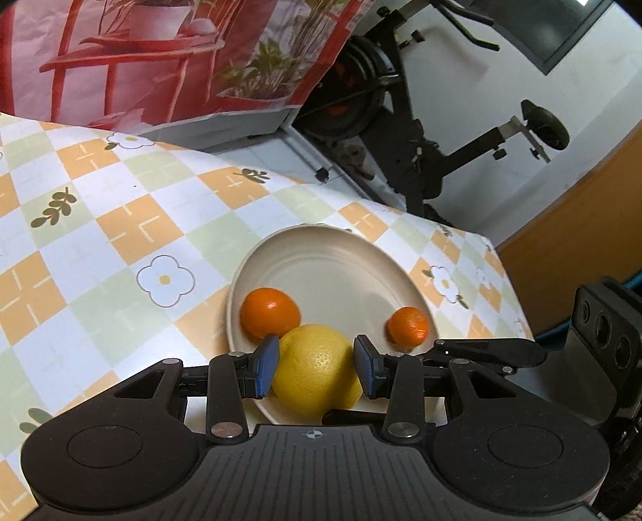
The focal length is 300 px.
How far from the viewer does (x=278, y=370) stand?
0.492 feet

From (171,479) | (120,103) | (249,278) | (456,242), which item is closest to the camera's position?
(171,479)

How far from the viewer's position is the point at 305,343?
15.2 cm

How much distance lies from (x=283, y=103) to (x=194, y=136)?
36.5 cm

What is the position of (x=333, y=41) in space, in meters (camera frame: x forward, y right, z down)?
(0.816, 0.066, -0.798)

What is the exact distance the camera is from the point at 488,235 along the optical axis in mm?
1254

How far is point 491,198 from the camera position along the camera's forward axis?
3.868 ft

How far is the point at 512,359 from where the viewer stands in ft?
0.56

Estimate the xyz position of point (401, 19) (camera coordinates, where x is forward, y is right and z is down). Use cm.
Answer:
(77.6, 31.9, -92.4)

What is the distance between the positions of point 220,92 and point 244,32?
200 millimetres

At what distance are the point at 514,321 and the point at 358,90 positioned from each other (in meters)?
0.98

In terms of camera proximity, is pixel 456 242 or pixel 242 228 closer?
pixel 242 228

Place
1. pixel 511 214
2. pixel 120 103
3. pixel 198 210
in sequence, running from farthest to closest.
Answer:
pixel 511 214
pixel 120 103
pixel 198 210

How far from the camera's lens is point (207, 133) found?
84.3cm

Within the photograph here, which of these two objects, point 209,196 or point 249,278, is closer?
point 249,278

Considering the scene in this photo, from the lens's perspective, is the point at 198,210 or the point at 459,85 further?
the point at 459,85

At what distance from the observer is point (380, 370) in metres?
0.11

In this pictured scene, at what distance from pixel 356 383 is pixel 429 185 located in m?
1.08

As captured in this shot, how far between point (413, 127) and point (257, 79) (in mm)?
522

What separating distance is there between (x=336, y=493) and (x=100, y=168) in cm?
29.5

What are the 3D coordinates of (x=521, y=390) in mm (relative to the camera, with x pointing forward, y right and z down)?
(65, 58, 34)

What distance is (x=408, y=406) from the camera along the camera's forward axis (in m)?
0.07

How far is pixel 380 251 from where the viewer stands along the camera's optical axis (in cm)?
28.7
